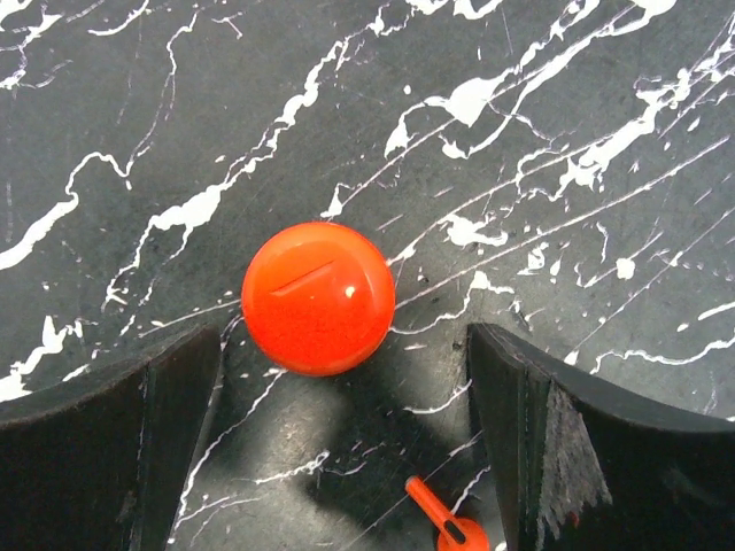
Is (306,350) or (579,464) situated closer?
(579,464)

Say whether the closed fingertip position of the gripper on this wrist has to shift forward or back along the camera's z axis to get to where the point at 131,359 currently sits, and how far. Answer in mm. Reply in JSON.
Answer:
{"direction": "back", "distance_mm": 42}

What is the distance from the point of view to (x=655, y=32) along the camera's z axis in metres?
0.160

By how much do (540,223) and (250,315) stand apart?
0.336 feet

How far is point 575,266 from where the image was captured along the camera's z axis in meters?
0.154

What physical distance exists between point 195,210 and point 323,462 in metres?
0.101

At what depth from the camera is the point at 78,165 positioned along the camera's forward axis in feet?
0.564

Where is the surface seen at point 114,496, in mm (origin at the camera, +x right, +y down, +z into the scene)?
(-48, 41, 84)

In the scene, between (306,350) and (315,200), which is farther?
(315,200)

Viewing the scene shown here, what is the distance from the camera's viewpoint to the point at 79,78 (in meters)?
0.176

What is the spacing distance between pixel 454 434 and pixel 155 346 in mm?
97

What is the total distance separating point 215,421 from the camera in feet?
0.518

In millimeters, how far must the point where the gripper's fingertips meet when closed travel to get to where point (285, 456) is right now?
49

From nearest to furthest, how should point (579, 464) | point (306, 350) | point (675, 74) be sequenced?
point (579, 464)
point (306, 350)
point (675, 74)

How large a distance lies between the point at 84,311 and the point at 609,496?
0.173 meters

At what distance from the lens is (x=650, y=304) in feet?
0.495

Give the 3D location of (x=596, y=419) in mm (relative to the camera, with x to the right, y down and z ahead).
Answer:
(36, 22, 70)

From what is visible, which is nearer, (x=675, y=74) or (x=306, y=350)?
(x=306, y=350)

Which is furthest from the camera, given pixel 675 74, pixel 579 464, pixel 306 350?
pixel 675 74

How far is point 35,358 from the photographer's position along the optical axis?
165 mm

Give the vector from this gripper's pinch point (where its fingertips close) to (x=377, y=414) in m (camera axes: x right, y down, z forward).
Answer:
(0.011, 0.029, 0.005)

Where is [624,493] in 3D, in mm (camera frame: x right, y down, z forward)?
(37, 31, 64)

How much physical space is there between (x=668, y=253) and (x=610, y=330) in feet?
0.109

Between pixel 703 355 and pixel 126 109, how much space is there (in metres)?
0.225

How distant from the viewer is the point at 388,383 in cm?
15.5

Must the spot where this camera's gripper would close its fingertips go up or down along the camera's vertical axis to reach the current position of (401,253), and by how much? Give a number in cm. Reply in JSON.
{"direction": "up", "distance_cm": 2.6}

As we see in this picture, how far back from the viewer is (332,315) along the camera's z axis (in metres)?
0.137
